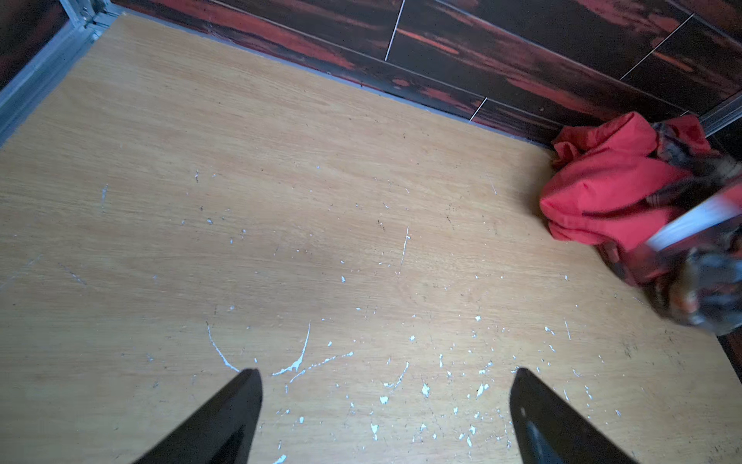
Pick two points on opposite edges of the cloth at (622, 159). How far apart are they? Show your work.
Real span ≈ 22.9 cm
Endpoints: (603, 243), (633, 112)
Apparent span = √((633 - 603)² + (243 - 112)²) = 134 px
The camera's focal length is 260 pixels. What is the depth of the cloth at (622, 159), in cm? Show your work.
Depth = focal length × real span / apparent span = 260 × 22.9 / 134 = 44.4 cm
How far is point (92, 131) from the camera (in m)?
0.295
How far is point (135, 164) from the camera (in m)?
0.294
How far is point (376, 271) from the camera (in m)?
0.334
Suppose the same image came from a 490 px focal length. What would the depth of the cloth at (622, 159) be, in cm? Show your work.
Depth = focal length × real span / apparent span = 490 × 22.9 / 134 = 83.7 cm
